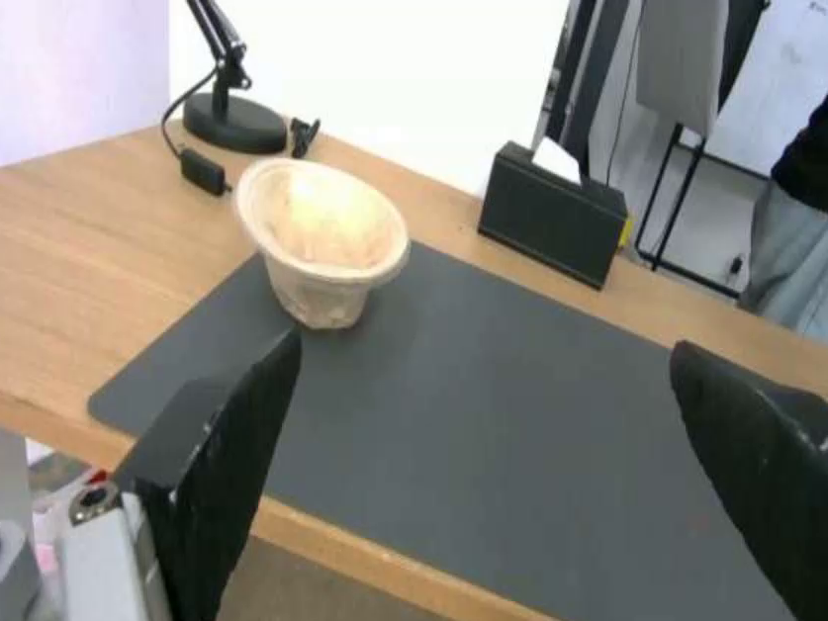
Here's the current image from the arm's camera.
The span of the black tissue box along its longest direction is 7.4 in.
Between the beige bowl and the black tissue box, the more distant from the lens is the black tissue box.
